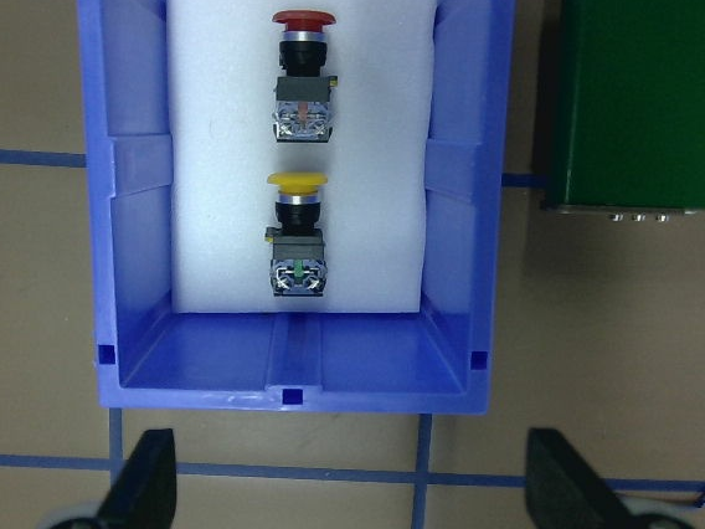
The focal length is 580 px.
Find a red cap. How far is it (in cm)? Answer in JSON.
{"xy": [309, 20], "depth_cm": 33.7}
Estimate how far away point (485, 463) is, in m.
0.455
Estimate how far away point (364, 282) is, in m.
0.399
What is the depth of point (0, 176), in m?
0.415
